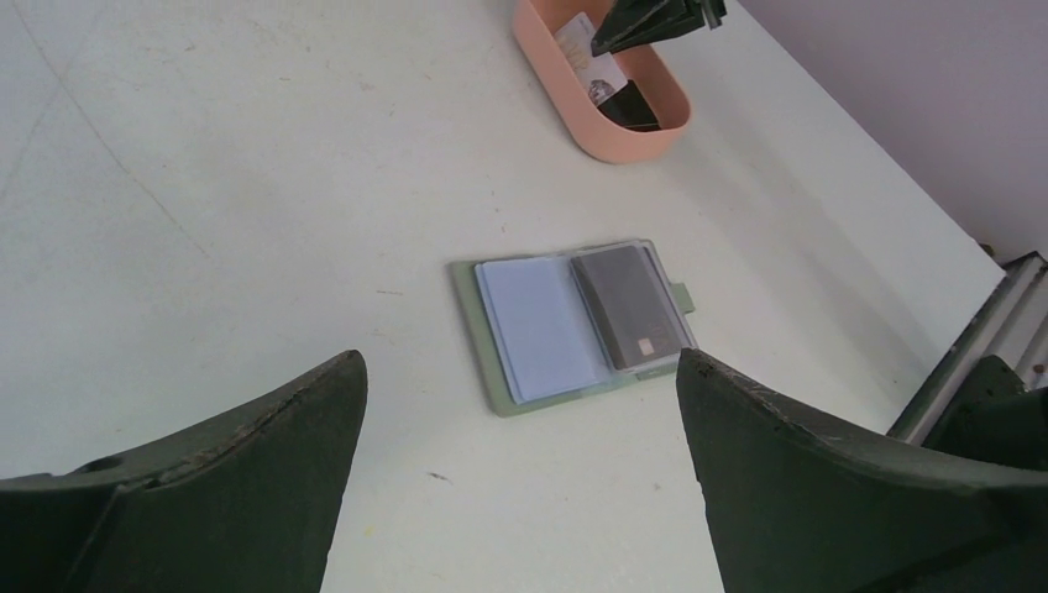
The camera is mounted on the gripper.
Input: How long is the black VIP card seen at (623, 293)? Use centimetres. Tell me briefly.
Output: 8.5 cm.
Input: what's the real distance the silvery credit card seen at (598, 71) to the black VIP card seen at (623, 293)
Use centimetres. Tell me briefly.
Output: ~21.3 cm
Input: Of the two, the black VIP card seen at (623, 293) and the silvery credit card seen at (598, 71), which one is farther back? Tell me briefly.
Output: I'd go with the silvery credit card.
